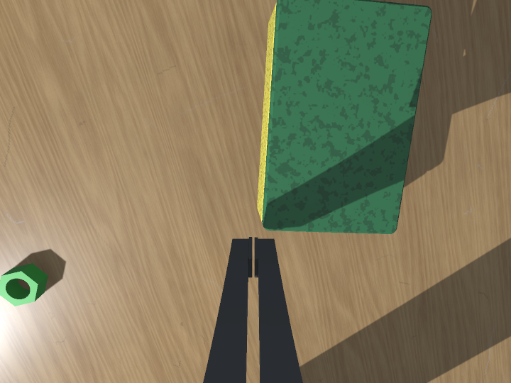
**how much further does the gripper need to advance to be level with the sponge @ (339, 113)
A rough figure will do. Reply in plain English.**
Approx. 0.03 m.

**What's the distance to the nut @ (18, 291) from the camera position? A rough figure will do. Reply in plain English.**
I'd say 0.18 m.

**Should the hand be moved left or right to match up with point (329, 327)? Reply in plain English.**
My answer: right.

